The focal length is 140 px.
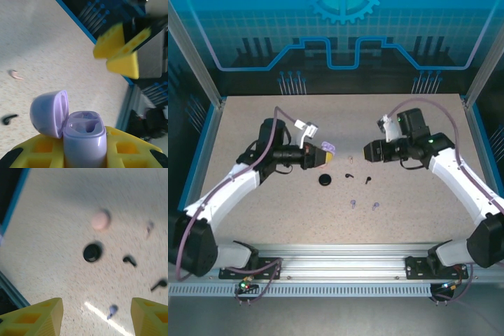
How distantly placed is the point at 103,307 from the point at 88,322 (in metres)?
0.055

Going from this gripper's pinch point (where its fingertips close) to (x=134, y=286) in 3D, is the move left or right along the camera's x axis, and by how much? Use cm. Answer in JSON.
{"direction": "right", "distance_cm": 9.6}

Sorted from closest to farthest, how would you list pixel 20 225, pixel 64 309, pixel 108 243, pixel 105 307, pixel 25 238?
pixel 105 307, pixel 108 243, pixel 64 309, pixel 25 238, pixel 20 225

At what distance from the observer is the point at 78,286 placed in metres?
0.359

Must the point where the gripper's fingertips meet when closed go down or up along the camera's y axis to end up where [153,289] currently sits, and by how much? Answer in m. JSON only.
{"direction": "down", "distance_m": 0.038}

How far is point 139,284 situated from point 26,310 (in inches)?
9.83

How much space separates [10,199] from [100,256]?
0.580 m

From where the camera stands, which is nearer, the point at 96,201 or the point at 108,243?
the point at 108,243

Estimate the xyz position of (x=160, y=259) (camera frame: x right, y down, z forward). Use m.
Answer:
(0.152, 0.014, 0.259)

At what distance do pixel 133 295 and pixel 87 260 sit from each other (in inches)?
5.13

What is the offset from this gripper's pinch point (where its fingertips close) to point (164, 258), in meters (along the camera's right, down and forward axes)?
(0.149, -0.022, 0.163)

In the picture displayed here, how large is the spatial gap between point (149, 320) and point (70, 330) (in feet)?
1.119

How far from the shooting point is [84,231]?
1.251ft

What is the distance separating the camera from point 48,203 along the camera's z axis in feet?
1.627

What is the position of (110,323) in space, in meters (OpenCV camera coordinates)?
(0.059, 0.157, 0.294)

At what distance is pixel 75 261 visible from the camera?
0.380m

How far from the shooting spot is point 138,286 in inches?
10.81

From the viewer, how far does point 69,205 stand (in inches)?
17.15

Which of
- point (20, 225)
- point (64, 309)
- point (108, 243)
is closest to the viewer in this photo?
point (108, 243)

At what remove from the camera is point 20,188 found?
0.642m

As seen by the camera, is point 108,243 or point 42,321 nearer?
point 42,321

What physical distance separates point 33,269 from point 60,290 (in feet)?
0.466

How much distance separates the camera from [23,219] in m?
0.572

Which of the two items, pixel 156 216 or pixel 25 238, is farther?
pixel 25 238

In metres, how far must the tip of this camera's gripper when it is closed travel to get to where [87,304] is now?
0.259

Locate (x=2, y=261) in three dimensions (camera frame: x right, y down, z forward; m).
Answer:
(-0.344, 0.040, 0.606)

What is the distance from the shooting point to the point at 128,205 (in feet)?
1.049
